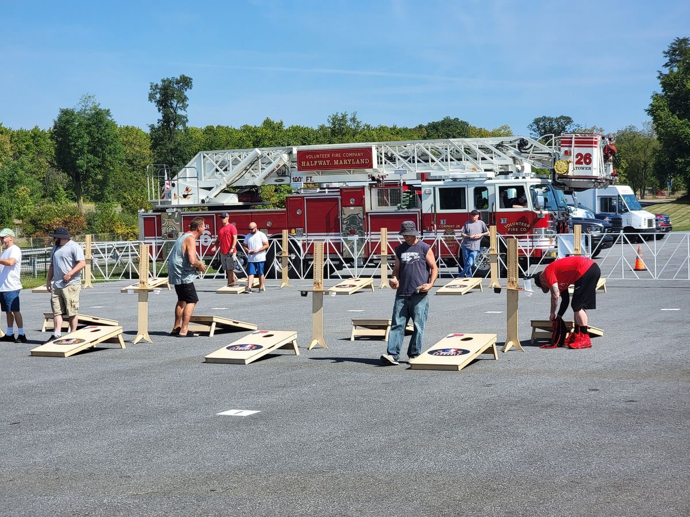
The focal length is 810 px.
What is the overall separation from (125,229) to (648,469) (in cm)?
5122

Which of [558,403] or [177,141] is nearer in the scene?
[558,403]

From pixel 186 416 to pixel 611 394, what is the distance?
173 inches

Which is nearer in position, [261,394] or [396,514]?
[396,514]

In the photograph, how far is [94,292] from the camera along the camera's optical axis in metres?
23.4

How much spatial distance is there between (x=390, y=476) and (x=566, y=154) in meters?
20.0

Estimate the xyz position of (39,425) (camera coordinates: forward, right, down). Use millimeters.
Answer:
(7797, -2926, 1605)

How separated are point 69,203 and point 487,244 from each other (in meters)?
55.2

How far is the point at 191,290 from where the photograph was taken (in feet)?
44.6

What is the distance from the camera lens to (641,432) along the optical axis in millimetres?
7000

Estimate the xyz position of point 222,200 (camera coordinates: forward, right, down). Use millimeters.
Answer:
(28156, -4225, -2018)

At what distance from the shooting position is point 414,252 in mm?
10859

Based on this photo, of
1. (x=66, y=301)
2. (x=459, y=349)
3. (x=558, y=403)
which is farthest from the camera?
(x=66, y=301)

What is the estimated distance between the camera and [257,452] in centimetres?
671

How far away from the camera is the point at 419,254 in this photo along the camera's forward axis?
35.6ft

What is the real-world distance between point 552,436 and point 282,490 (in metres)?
2.51

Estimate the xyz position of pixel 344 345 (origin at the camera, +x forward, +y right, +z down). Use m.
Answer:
(12.55, 0.00, 1.34)

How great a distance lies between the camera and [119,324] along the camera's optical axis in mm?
15688

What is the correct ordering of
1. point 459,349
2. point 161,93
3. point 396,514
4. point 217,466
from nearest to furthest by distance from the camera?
point 396,514 → point 217,466 → point 459,349 → point 161,93

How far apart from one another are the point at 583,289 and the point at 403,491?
668cm

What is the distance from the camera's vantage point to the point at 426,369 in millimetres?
10242

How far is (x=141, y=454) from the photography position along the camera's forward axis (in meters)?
6.71

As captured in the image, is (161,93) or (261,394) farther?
(161,93)
